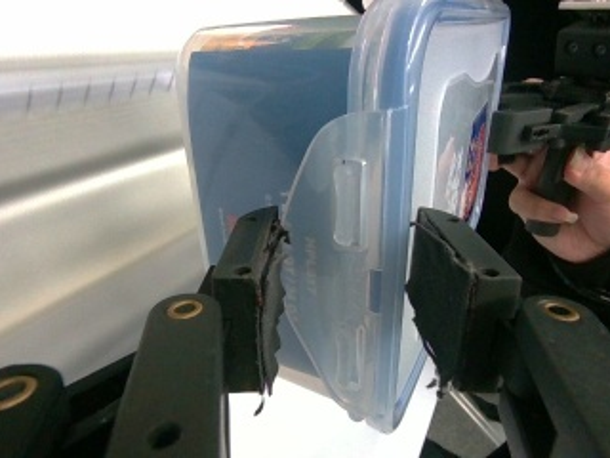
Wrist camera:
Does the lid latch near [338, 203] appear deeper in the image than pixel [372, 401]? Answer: nope
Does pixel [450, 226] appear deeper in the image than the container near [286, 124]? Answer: nope
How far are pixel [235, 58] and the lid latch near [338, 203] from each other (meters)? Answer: roughly 0.067 m
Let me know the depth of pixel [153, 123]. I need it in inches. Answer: roughly 16.3 in
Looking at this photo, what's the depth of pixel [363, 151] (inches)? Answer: roughly 4.0 in
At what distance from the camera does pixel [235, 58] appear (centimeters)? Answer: roughly 14.2 cm
